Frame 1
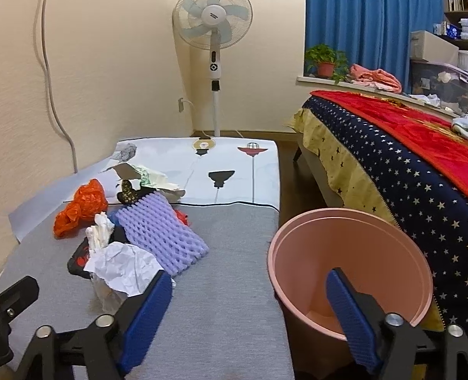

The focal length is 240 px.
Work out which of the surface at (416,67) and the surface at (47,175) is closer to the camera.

The surface at (47,175) is in front.

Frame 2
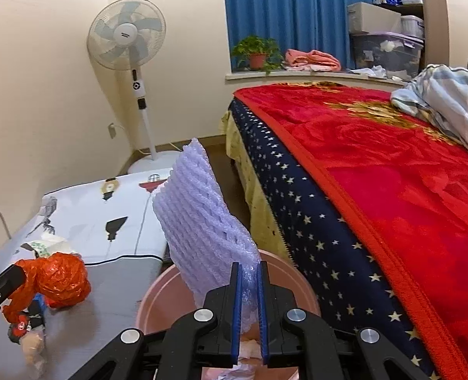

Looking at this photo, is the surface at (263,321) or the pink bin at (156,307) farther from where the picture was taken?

That would be the pink bin at (156,307).

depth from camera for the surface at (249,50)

Its depth is about 61.4 in.

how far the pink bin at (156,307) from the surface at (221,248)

It's about 9.6 in.

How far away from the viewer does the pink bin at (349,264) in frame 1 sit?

The depth is 15.8 in.

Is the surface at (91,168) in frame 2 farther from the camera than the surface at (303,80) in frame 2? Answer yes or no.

No

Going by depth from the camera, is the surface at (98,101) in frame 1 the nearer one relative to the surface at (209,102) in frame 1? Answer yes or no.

Yes

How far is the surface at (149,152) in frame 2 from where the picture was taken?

64.0 in from the camera.

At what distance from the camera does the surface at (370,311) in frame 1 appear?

2.7 in or so.

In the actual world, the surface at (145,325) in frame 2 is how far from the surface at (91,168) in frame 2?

That's roughly 39.1 in.

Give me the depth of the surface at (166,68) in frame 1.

Looks like 43.8 in.

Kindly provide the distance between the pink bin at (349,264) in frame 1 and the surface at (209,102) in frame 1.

Estimated: 58.9 in.

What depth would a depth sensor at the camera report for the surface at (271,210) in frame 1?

15.8 in from the camera.

